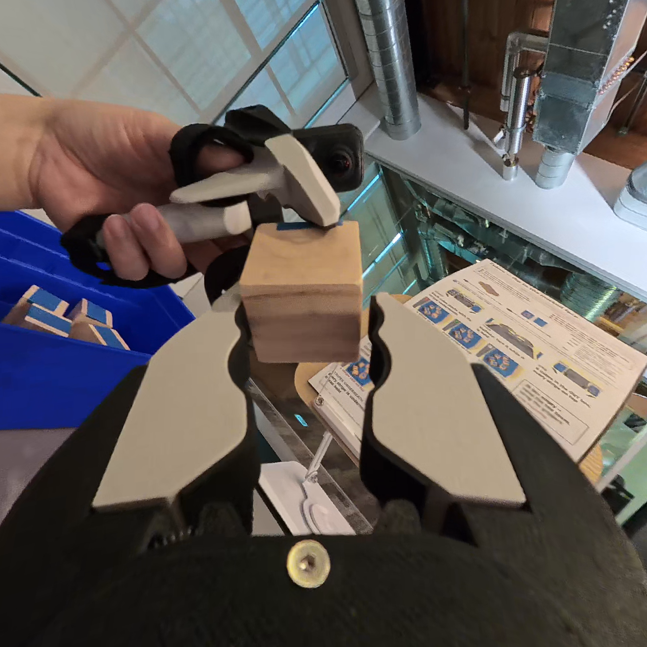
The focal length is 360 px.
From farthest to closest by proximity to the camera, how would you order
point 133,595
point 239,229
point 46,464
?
point 239,229 → point 46,464 → point 133,595

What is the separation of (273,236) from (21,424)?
0.288 m

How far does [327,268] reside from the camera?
0.116 m

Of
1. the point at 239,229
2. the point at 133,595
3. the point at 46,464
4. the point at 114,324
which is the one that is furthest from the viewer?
the point at 114,324

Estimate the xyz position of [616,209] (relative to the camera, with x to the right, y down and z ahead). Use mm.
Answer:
(2030, -801, 2518)

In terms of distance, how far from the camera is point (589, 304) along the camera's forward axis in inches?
148.49

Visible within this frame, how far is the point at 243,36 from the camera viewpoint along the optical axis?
2.595m

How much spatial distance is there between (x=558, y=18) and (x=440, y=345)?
2.439 metres

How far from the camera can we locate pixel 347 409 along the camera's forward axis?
0.473 metres

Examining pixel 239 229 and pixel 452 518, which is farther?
pixel 239 229

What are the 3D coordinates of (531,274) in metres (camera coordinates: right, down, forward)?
(2.419, -0.589, 4.219)

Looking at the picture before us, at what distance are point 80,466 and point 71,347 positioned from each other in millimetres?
227

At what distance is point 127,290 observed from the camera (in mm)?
495

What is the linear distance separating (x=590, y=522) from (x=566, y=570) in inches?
0.42

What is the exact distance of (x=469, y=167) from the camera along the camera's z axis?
3.065 m

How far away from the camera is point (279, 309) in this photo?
0.117 m

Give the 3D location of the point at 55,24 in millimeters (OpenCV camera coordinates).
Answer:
(-1506, -1688, 1920)

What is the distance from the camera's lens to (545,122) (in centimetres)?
225.9

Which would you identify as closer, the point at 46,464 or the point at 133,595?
the point at 133,595

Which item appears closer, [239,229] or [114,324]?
[239,229]

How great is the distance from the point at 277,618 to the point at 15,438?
13.08 inches

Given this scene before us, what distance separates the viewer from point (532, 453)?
0.236 feet

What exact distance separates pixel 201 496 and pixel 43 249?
44.6cm
